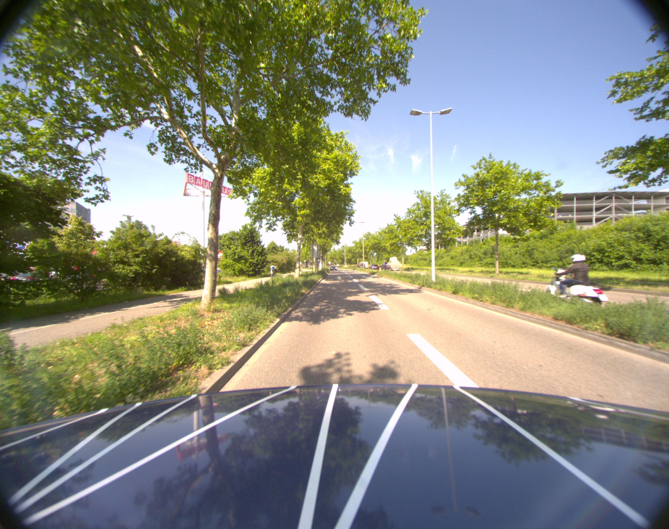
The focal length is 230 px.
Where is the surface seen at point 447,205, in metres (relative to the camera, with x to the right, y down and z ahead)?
(17.73, -9.67, 37.14)

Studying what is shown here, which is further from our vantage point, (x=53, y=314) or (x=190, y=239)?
(x=190, y=239)

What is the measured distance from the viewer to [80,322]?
7213 millimetres

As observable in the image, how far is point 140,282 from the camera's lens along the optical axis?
12808 mm

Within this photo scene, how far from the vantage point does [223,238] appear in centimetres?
2794

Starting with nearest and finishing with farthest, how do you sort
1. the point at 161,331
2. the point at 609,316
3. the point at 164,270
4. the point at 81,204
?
the point at 609,316
the point at 161,331
the point at 81,204
the point at 164,270

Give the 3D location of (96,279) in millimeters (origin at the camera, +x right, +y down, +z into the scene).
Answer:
(-10483, 525, 10284)

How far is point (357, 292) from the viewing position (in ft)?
42.7

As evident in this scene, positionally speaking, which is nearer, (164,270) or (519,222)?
(164,270)

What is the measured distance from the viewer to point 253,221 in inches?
811

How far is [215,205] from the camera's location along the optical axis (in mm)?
6330

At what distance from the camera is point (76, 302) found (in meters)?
10.3

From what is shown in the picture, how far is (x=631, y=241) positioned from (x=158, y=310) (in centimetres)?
3683

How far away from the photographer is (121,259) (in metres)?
12.3

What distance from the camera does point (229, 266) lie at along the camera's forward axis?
25477 millimetres

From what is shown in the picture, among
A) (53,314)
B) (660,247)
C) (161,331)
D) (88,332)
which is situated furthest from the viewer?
(660,247)

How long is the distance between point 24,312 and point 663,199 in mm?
128014

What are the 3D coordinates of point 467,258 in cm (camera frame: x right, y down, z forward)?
(2741, -170, 4904)

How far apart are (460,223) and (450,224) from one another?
1.68 meters

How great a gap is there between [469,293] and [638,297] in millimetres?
4176

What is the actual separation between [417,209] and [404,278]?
2298 cm

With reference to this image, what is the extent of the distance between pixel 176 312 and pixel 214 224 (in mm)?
4197

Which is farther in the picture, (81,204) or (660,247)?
(660,247)
